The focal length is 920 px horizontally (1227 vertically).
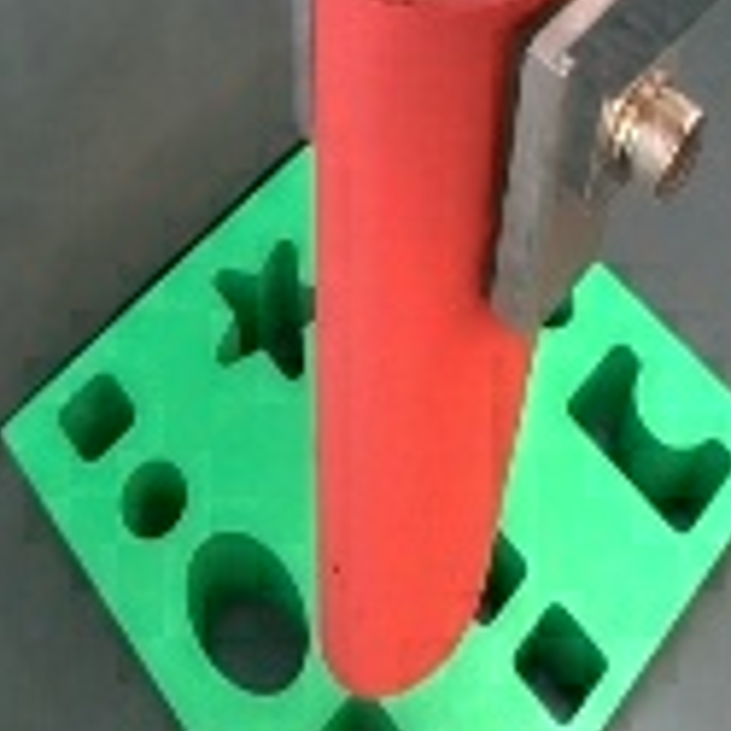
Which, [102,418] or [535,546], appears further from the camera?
[102,418]

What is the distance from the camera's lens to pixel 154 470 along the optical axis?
0.380 m

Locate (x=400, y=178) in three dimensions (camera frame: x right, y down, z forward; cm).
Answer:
(0.6, -2.2, 14.2)

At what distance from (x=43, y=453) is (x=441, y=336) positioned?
0.261 meters

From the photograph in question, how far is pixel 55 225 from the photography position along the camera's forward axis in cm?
43.6

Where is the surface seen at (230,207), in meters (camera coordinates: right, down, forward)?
(-0.070, -0.062, 0.483)

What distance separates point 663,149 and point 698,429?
0.281 m

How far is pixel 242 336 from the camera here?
0.441m

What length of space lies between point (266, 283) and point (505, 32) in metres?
0.302

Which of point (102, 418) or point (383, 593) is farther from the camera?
point (102, 418)

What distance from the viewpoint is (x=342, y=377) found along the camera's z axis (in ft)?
0.574

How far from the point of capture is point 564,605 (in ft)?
1.136

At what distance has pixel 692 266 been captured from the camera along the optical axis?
0.469 m

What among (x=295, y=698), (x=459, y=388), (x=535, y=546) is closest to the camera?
(x=459, y=388)

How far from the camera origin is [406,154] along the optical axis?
0.457 ft

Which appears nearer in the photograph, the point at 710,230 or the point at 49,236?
the point at 49,236

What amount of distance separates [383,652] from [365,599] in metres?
0.021

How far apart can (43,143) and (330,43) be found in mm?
332

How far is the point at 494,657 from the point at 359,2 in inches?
9.83

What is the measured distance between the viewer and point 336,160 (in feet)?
0.483

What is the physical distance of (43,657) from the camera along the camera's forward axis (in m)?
0.394

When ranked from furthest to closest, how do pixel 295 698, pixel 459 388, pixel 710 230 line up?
pixel 710 230 > pixel 295 698 > pixel 459 388

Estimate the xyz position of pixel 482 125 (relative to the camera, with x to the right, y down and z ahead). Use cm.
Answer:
(1.7, -2.7, 13.6)
